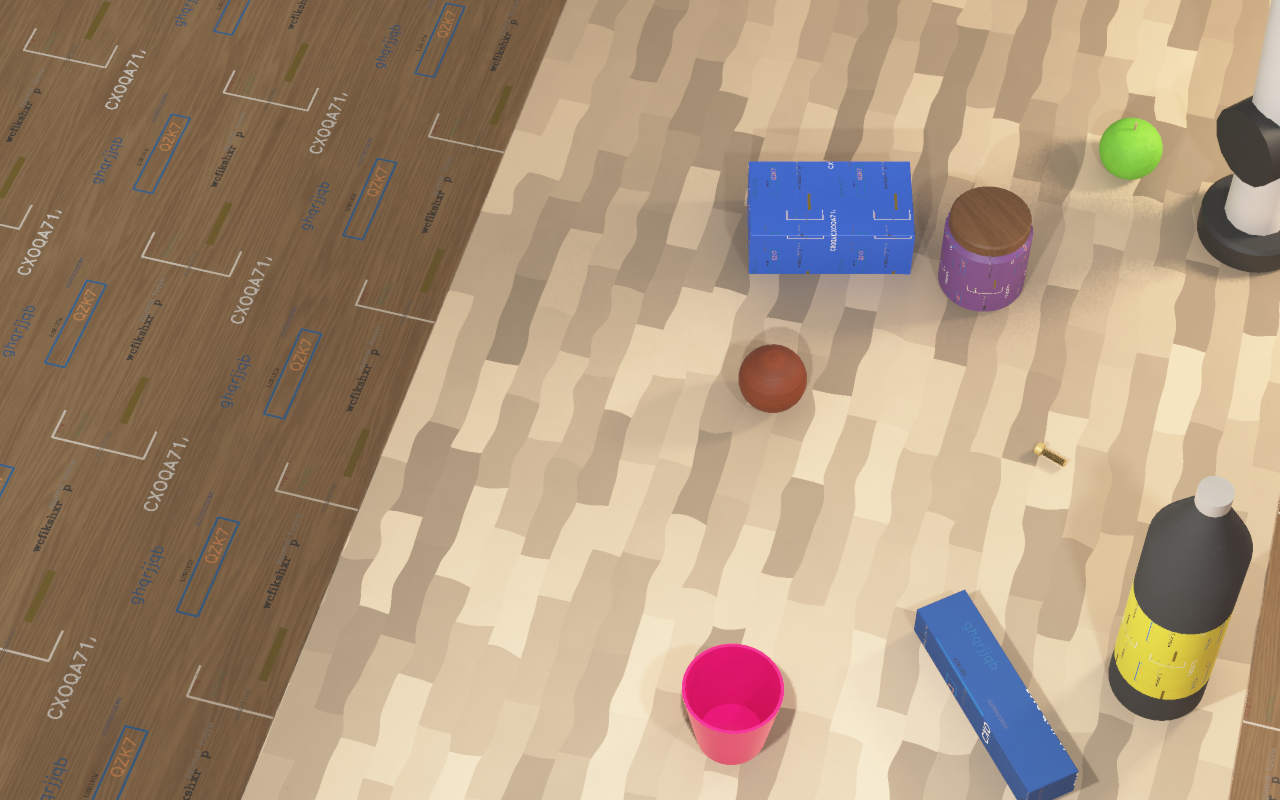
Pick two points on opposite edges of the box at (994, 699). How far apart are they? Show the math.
Actual size ≈ 5.8 cm
Opposite edges: (967, 716), (1022, 682)
Apparent size = √((1022 − 967)² + (716 − 682)²) = 65 px
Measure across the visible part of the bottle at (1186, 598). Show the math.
Actual size ≈ 8.6 cm
Opposite edges: (1133, 580), (1231, 613)
Apparent size = √((1231 − 1133)² + (613 − 580)²) = 103 px
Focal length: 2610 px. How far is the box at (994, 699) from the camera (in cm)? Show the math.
Depth = focal length × actual size / apparent size = 2610 × 5.8 / 65 = 232.9 cm
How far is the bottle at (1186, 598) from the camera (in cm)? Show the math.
Depth = focal length × actual size / apparent size = 2610 × 8.6 / 103 = 217.9 cm
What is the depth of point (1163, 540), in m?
2.162
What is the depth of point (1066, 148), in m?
2.734
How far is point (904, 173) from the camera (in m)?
2.634
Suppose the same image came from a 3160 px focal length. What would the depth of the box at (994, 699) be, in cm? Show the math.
Depth = focal length × actual size / apparent size = 3160 × 5.8 / 65 = 282.0 cm
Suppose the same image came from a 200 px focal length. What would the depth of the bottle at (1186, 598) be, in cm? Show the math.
Depth = focal length × actual size / apparent size = 200 × 8.6 / 103 = 16.7 cm
